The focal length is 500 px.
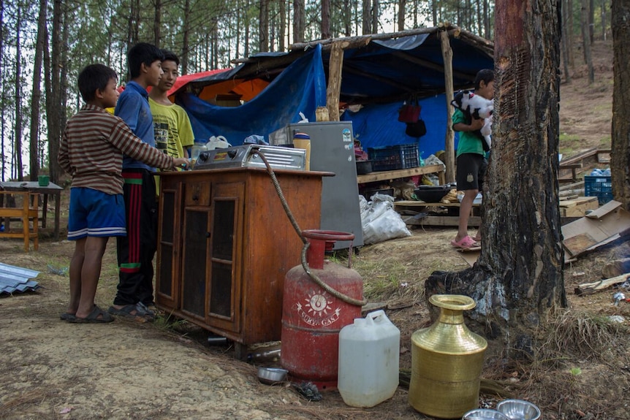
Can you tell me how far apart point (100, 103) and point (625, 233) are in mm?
4222

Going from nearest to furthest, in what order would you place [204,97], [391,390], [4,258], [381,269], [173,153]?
[391,390] → [173,153] → [381,269] → [4,258] → [204,97]

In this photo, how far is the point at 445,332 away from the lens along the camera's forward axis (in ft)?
7.76

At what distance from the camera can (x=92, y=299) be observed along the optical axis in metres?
3.45

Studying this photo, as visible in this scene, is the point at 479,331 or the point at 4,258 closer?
the point at 479,331

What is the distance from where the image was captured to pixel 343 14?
2291cm

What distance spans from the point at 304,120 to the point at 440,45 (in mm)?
3838

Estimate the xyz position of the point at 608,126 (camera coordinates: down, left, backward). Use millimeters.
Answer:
(-3177, -11092, -18875)

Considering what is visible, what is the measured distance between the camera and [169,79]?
13.1 feet

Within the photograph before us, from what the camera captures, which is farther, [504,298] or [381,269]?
[381,269]

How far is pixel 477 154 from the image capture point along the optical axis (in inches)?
192

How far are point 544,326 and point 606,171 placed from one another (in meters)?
6.30

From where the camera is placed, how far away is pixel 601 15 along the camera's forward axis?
119 ft

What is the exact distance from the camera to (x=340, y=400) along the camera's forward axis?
8.41ft

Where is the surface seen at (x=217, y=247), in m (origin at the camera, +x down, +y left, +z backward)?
(0.24, 0.61, -3.10)

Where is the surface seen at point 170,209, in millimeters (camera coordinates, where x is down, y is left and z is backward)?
(-5, 1060, -3668)

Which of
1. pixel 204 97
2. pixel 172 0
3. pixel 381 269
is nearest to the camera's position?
pixel 381 269

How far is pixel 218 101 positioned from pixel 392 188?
4364 mm

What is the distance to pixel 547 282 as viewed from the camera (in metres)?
2.79

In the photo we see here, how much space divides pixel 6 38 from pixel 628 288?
69.3 feet

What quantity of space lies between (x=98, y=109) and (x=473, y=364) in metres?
2.90

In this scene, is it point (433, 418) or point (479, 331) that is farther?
point (479, 331)

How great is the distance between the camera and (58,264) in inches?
270
